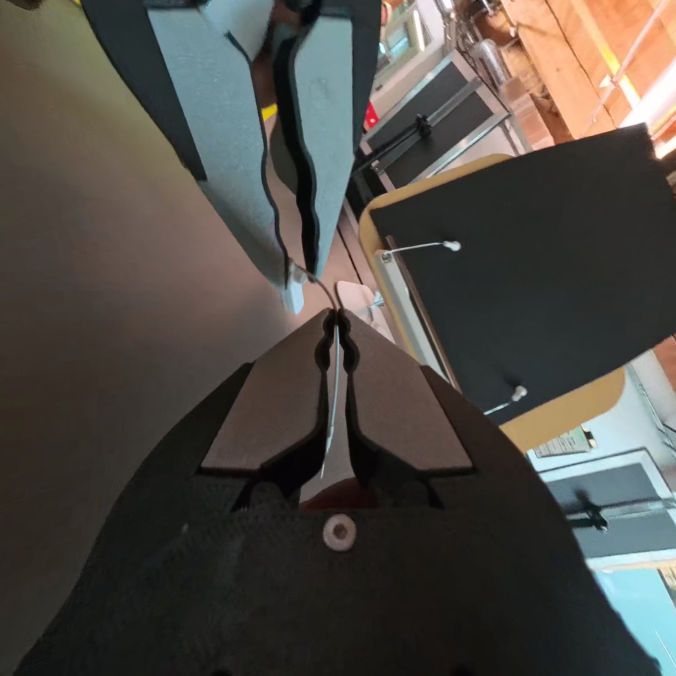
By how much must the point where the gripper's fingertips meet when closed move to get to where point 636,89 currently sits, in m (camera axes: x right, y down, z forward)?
(2.982, -2.472, 2.681)

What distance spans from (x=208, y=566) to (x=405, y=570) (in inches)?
1.24

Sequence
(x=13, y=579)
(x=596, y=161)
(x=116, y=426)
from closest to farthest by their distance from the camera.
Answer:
1. (x=13, y=579)
2. (x=116, y=426)
3. (x=596, y=161)

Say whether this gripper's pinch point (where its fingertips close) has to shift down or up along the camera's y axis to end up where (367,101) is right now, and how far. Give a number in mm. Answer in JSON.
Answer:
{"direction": "up", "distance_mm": 83}

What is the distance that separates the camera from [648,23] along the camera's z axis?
2.259m

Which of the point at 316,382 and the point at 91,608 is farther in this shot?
the point at 316,382

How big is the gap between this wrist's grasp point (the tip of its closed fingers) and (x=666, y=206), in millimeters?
555

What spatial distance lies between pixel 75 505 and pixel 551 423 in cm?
41.3

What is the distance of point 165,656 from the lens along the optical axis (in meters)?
0.037

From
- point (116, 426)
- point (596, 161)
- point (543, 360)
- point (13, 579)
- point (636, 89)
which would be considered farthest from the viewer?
point (636, 89)

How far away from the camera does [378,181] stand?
1974 millimetres

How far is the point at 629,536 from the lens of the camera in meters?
0.646

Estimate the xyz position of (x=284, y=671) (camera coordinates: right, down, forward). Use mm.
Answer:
(-7, 43, 36)

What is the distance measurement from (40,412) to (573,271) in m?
0.485

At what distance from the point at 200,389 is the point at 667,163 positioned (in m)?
3.826

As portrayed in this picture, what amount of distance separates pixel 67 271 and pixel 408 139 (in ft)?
2.782

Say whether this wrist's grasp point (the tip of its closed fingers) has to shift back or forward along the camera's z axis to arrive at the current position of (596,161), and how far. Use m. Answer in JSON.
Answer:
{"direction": "forward", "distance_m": 0.227}

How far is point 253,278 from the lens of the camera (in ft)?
0.816

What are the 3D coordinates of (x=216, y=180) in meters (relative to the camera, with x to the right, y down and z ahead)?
(-0.044, -0.057, 0.103)

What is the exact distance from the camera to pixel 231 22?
97 millimetres

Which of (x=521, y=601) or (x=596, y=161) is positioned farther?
(x=596, y=161)

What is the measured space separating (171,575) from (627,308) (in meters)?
0.507

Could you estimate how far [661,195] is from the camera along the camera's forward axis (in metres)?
0.401

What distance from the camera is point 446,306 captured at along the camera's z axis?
12.87 inches

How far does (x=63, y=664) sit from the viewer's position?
0.128 feet

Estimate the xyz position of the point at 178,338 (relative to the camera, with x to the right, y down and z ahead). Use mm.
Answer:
(-93, 0, 165)
